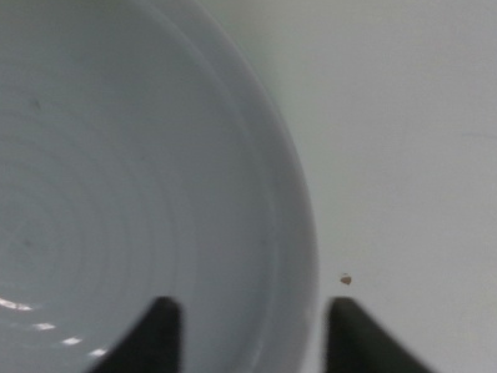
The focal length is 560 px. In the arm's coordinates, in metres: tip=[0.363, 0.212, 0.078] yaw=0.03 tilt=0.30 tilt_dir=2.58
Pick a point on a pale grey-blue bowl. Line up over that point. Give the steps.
Pale grey-blue bowl: pixel (10, 188)
Going straight down, the gripper lands at: (289, 262)
Offset right in the picture ≈ -0.083 m
Offset up in the picture ≈ 0.020 m
Picture right, in the arm's axes = (cos(yaw), sin(yaw)) = (cos(0.03), sin(0.03)) = (1.000, 0.030)
Picture up, in the arm's axes = (-sin(yaw), cos(yaw)) = (-0.030, 1.000)
Move = offset right × picture right + offset up × picture up = -0.083 × (1.000, 0.030) + 0.020 × (-0.030, 1.000) = (-0.084, 0.018) m
New position = tip + move = (0.363, 0.212) + (-0.084, 0.018) = (0.279, 0.230) m
Length of the move = √((-0.084)² + 0.018²) = 0.086 m
Lined up before the move (within 0.02 m)? 0.086 ≥ 0.02, so no
